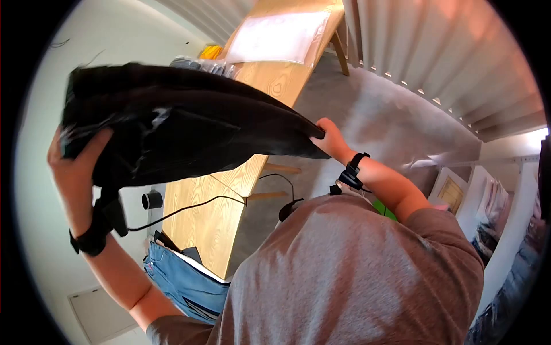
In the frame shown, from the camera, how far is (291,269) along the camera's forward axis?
0.196 m

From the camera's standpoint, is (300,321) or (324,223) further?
(324,223)

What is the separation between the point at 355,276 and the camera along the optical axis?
155mm

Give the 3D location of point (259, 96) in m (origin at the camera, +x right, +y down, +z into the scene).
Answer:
(-0.032, -0.104, 0.204)

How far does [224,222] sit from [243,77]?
2.221 ft

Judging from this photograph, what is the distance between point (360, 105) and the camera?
121.0 centimetres

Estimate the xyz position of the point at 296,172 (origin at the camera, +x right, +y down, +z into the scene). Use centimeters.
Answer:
(9.4, -5.1, 142.4)

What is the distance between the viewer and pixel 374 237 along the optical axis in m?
0.183

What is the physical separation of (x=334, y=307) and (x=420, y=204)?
0.923 feet

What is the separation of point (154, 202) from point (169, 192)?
1532 millimetres

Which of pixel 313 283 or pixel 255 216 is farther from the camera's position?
pixel 255 216

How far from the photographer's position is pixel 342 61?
3.442ft

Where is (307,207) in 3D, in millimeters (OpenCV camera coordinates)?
(46, 59, 363)

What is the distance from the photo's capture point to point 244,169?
0.719m

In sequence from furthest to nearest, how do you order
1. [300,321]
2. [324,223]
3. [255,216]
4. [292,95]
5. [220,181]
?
[255,216], [220,181], [292,95], [324,223], [300,321]

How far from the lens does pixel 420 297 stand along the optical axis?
9.5 centimetres

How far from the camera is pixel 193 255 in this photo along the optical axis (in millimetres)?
866

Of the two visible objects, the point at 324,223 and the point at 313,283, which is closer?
the point at 313,283

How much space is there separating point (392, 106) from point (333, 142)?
3.711 feet

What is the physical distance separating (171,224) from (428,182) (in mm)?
1757

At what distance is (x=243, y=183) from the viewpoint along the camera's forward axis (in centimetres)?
72.9

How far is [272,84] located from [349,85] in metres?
0.859

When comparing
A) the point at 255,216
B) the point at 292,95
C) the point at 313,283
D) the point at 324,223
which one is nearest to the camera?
the point at 313,283
